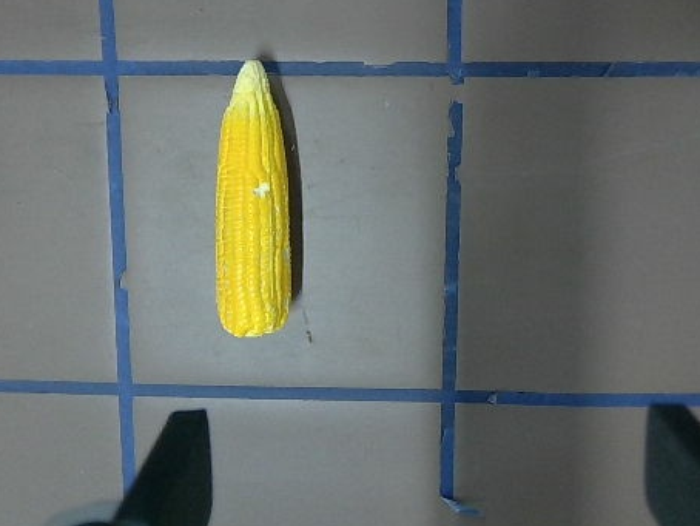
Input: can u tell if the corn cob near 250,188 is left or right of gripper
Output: Left.
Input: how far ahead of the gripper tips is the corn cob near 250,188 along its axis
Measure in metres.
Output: 0.314 metres.
